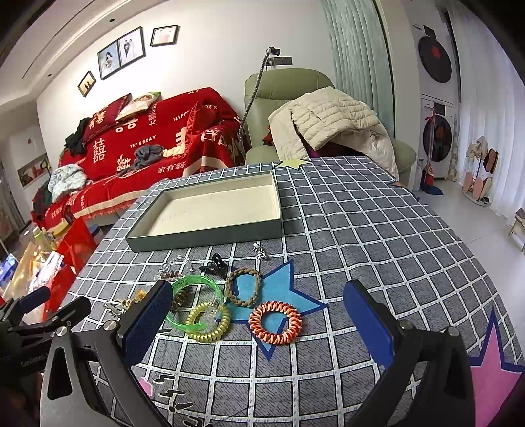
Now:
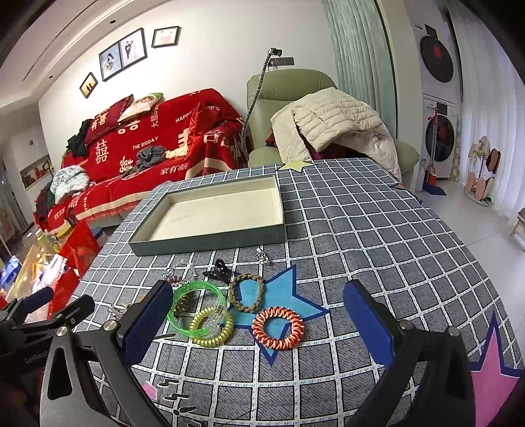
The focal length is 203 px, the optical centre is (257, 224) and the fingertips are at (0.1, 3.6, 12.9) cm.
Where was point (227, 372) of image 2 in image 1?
[224, 368]
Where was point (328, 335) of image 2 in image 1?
[326, 329]
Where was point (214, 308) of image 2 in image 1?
[210, 303]
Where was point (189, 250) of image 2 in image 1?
[186, 245]
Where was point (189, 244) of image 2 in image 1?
[186, 240]
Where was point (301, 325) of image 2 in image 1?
[298, 319]
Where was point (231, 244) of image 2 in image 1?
[228, 239]
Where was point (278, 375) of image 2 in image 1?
[275, 371]
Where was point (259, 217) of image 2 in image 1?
[256, 212]
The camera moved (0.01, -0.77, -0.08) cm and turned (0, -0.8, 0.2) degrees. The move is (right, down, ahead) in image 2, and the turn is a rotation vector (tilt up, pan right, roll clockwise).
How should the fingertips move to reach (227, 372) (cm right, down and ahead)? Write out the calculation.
Same point in image 1: (224, 368)
Lens distortion: too large to triangulate
Depth by eye ≈ 16.4 cm
Right of the camera ≈ -3.0 cm
Down from the camera ≈ 15.1 cm
From the fingertips = (right, down, depth) − fingertips = (-3.0, 15.1, 16.4) − (0.1, 3.6, 12.9) = (-3.1, 11.5, 3.5) cm
Between the fingers? no
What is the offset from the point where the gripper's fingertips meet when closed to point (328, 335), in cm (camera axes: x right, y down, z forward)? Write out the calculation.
Same point in image 1: (326, 329)
Lens distortion: too large to triangulate
Depth by eye ≈ 18.2 cm
Right of the camera ≈ 7.6 cm
Down from the camera ≈ 11.8 cm
From the fingertips = (right, down, depth) − fingertips = (7.6, 11.8, 18.2) − (0.1, 3.6, 12.9) = (7.5, 8.2, 5.3) cm
Between the fingers? no
